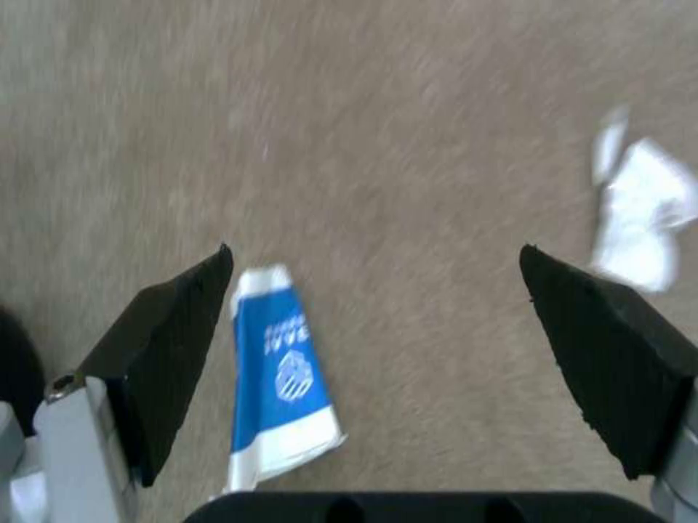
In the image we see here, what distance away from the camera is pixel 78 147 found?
1.266 ft

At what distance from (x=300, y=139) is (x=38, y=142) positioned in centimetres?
30.9

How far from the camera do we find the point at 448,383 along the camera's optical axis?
0.27 meters

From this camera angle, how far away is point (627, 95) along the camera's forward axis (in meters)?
0.27

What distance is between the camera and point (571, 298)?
0.322 ft

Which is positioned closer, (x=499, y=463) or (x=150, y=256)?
(x=499, y=463)

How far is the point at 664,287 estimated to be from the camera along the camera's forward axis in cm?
24.7

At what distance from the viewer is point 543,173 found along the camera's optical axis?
10.94 inches

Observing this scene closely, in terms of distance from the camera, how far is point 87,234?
37.1cm

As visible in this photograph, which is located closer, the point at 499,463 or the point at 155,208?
the point at 499,463

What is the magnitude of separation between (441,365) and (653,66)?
239mm

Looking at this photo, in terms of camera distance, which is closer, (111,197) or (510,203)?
(510,203)

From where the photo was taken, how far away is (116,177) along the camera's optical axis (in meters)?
0.37

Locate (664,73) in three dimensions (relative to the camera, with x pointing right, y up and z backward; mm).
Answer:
(244, 106, -268)

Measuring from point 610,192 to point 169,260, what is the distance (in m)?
0.39

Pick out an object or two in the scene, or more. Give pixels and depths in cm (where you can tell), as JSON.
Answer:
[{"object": "crumpled white tissue", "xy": [640, 210], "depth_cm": 25.5}, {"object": "blue-white carton", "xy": [279, 378]}]

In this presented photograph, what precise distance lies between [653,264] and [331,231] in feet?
0.80

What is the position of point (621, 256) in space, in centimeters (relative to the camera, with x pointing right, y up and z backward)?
(20.1, 0.1, -25.6)
